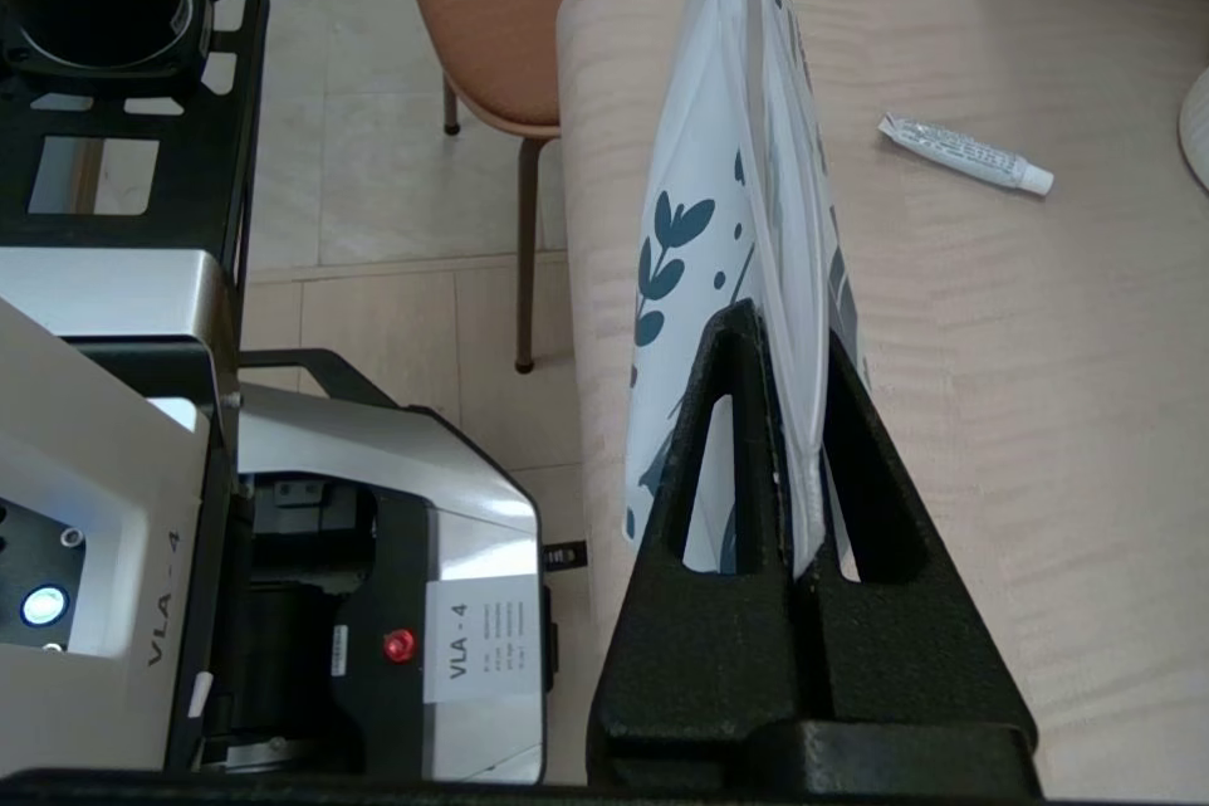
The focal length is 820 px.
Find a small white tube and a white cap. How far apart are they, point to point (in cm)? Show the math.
Small white tube: pixel (953, 150), depth ~ 33.0 cm
White cap: pixel (1037, 179), depth ~ 33.0 cm
Difference across the image ~ 3.6 cm
Depth difference = 33.0 - 33.0 = 0.0 cm
Straight-line distance = sqrt(difference across the image**2 + depth difference**2) = sqrt(3.6**2 + 0.0**2) = 3.6 cm
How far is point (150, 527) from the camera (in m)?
0.359
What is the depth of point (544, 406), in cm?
109.8
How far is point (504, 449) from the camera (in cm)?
107.2
